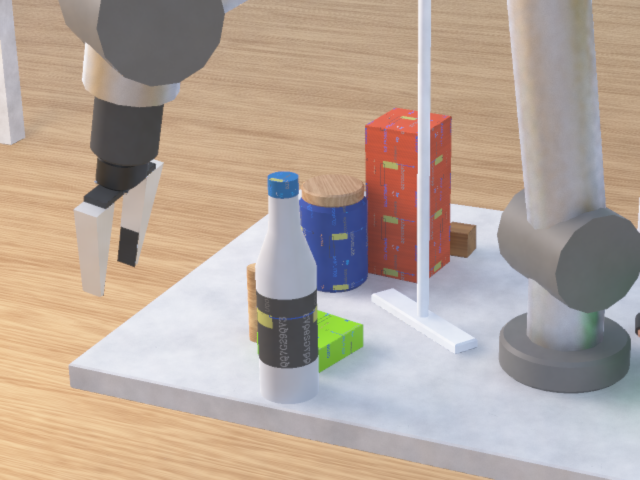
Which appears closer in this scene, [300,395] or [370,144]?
[300,395]

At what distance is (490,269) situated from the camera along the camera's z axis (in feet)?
5.957

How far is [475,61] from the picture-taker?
4.960 m

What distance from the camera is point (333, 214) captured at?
171.9 centimetres

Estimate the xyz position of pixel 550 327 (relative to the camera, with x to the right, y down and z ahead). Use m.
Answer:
(0.233, 0.088, 1.531)

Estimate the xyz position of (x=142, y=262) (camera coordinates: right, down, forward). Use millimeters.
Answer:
(-406, 52, 3475)

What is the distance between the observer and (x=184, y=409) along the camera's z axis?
1.563 m

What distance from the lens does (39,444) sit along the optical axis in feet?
8.920

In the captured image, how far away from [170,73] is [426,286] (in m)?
0.559

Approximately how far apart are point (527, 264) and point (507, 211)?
6.4cm

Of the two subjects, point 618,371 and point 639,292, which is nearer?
point 618,371

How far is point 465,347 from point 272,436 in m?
1.166

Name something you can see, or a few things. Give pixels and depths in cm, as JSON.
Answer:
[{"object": "block", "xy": [462, 239], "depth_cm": 184.1}, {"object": "box", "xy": [401, 193], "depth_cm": 174.9}]

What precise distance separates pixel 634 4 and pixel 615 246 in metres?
4.321

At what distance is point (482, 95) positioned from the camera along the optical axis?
181.58 inches

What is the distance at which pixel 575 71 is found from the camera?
1.414 meters

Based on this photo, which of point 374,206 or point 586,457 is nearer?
point 586,457

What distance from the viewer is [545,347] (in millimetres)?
1542
